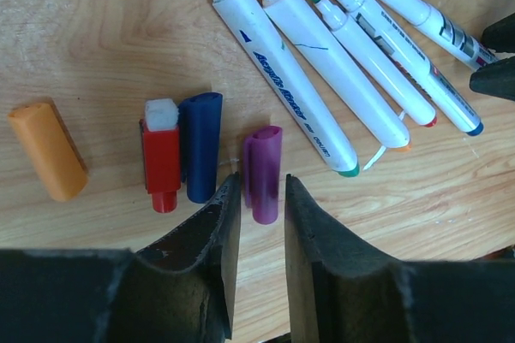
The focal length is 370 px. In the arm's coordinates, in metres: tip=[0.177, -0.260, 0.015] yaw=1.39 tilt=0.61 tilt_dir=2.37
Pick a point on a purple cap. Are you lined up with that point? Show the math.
Purple cap: at (261, 145)
Where the gripper would land if lowered vertically: (263, 184)
Gap right in the image ≈ -0.002 m
Gap up in the image ≈ 0.019 m
Image right, in the arm's axes = (cos(yaw), sin(yaw)) = (cos(1.39), sin(1.39)) = (0.180, 0.984)
Image up, in the arm's axes = (-sin(yaw), cos(yaw)) = (-0.984, 0.180)
Move = gap right × image right + gap up × image up = -0.002 × (0.180, 0.984) + 0.019 × (-0.984, 0.180) = (-0.019, 0.001) m
New position = tip + move = (0.177, -0.260) + (-0.019, 0.001) = (0.158, -0.259) m
Length of the move = √((-0.019)² + 0.001²) = 0.019 m
Lined up (within 0.02 m)? 0.019 < 0.02, so yes
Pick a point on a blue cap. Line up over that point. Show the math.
Blue cap: at (200, 108)
Where the gripper would land if lowered vertically: (263, 184)
Gap right in the image ≈ -0.025 m
Gap up in the image ≈ 0.036 m
Image right, in the arm's axes = (cos(yaw), sin(yaw)) = (cos(1.39), sin(1.39)) = (0.180, 0.984)
Image up, in the arm's axes = (-sin(yaw), cos(yaw)) = (-0.984, 0.180)
Move = gap right × image right + gap up × image up = -0.025 × (0.180, 0.984) + 0.036 × (-0.984, 0.180) = (-0.040, -0.018) m
New position = tip + move = (0.177, -0.260) + (-0.040, -0.018) = (0.137, -0.278) m
Length of the move = √((-0.040)² + (-0.018)²) = 0.044 m
Lined up to begin with (within 0.02 m)? 0.044 ≥ 0.02, so no
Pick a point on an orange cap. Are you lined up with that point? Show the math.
Orange cap: at (32, 120)
Where the gripper would land if lowered vertically: (263, 184)
Gap right in the image ≈ -0.075 m
Gap up in the image ≈ 0.036 m
Image right, in the arm's axes = (cos(yaw), sin(yaw)) = (cos(1.39), sin(1.39)) = (0.180, 0.984)
Image up, in the arm's axes = (-sin(yaw), cos(yaw)) = (-0.984, 0.180)
Move = gap right × image right + gap up × image up = -0.075 × (0.180, 0.984) + 0.036 × (-0.984, 0.180) = (-0.049, -0.067) m
New position = tip + move = (0.177, -0.260) + (-0.049, -0.067) = (0.128, -0.327) m
Length of the move = √((-0.049)² + (-0.067)²) = 0.083 m
Lined up (within 0.02 m)? 0.083 ≥ 0.02, so no
